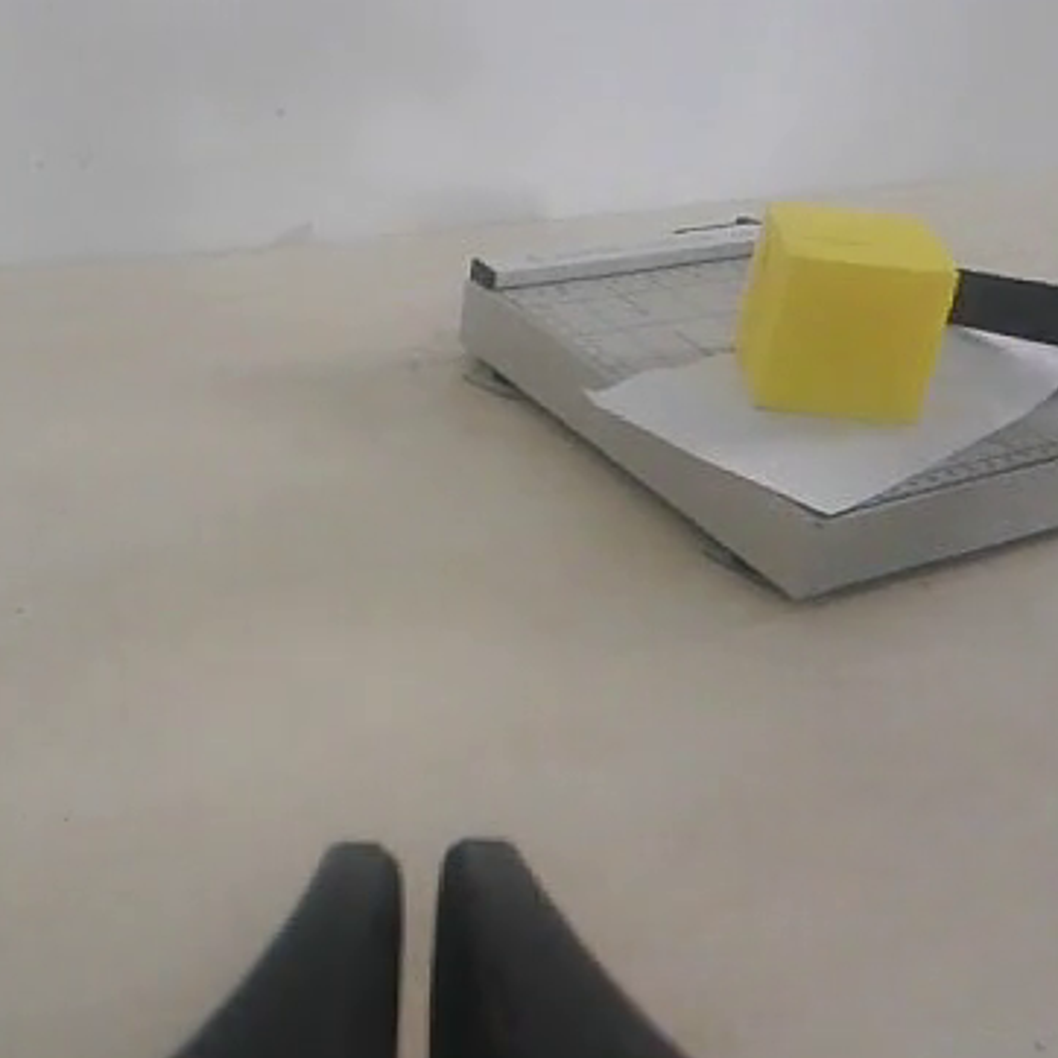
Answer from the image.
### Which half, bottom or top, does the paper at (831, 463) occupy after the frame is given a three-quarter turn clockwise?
Top

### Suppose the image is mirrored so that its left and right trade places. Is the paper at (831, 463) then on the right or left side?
Left

